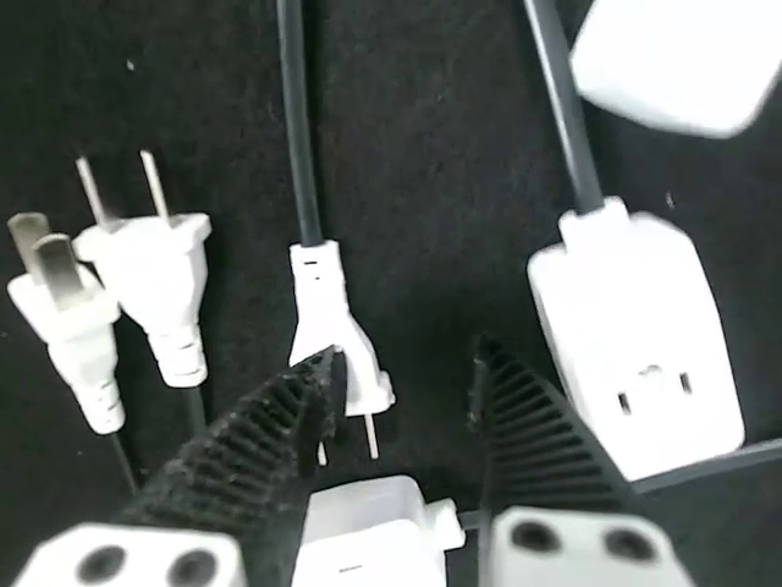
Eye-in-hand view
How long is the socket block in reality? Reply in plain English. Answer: Based on the photo, the length of the socket block is estimated at 5.3 centimeters.
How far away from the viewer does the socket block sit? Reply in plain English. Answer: In camera coordinates, the socket block has a depth of 10.2 centimeters.
